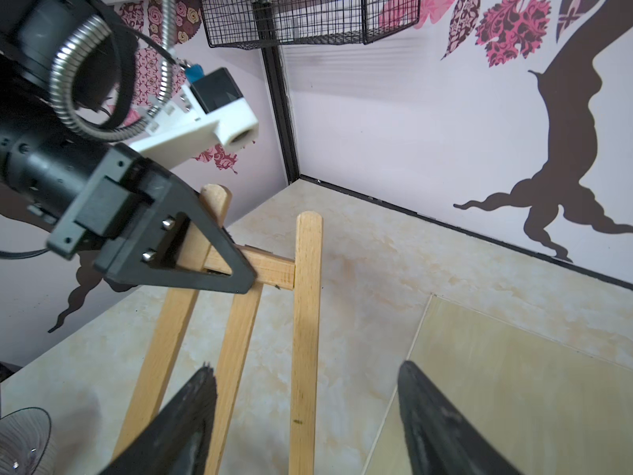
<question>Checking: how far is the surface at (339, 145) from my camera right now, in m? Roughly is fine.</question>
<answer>0.68 metres</answer>
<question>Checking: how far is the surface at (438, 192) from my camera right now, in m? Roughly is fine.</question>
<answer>0.57 metres</answer>
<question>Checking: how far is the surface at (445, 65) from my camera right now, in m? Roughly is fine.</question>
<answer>0.45 metres</answer>
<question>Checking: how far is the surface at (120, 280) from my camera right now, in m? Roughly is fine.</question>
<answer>0.15 metres</answer>
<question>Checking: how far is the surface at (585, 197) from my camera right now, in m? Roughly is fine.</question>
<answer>0.43 metres</answer>
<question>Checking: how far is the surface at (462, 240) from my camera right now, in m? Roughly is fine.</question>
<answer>0.52 metres</answer>
